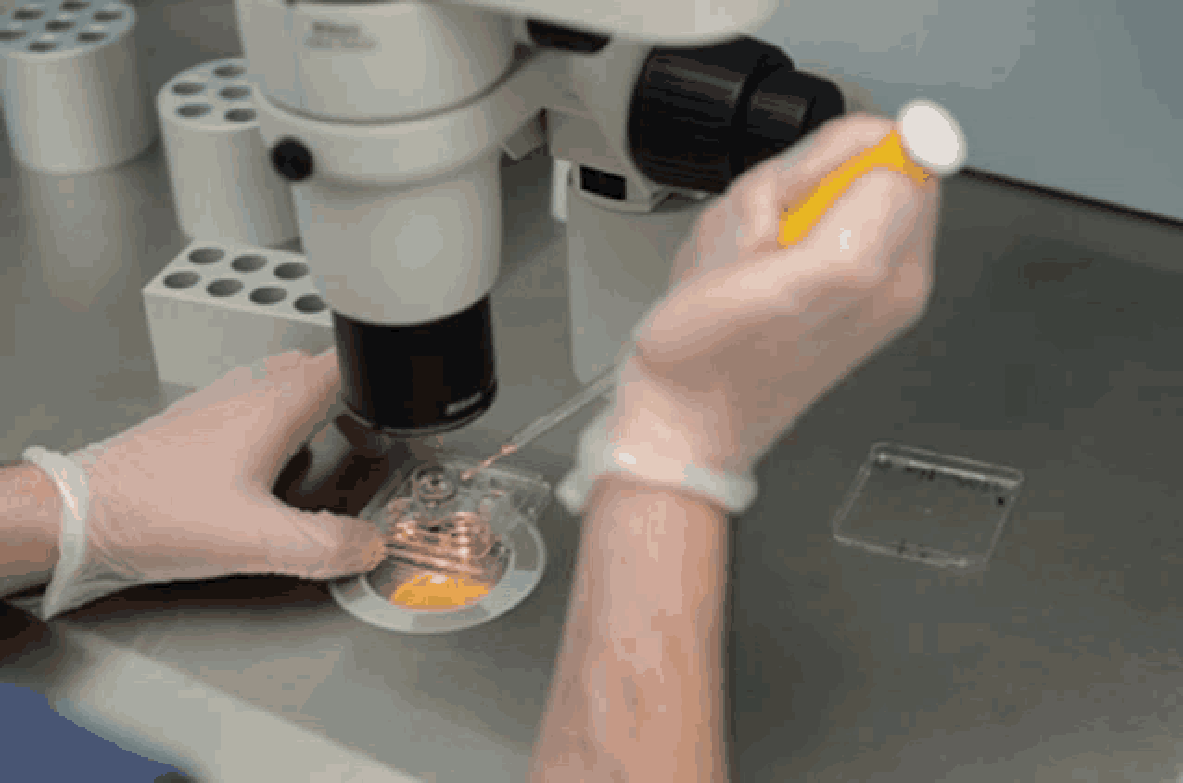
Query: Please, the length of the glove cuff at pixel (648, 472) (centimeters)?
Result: roughly 7.3 cm
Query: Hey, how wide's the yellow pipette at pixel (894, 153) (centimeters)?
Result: roughly 2.1 cm
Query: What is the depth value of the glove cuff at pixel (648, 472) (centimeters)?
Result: roughly 80.1 cm
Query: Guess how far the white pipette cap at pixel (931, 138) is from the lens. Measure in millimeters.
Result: roughly 765 mm
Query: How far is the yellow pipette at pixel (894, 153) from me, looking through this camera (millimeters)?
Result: roughly 773 mm
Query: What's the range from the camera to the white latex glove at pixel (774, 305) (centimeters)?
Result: roughly 75.2 cm
